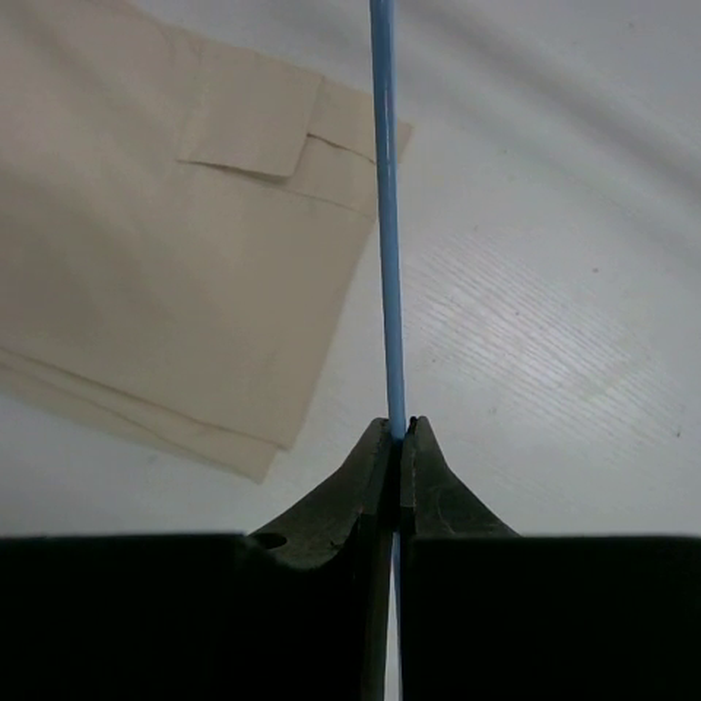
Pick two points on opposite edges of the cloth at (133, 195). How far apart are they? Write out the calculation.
Real size ≈ 22.9 cm
Endpoints: (56, 411), (192, 33)
Size in pixels = √((192 − 56)² + (411 − 33)²) = 402 px
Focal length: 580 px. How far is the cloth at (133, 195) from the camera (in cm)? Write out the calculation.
Depth = focal length × real size ÷ size in pixels = 580 × 22.9 ÷ 402 = 33.0 cm
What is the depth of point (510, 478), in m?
0.37
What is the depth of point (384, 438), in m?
0.12
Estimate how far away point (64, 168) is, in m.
0.32
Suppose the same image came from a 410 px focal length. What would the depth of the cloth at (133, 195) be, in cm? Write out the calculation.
Depth = focal length × real size ÷ size in pixels = 410 × 22.9 ÷ 402 = 23.4 cm
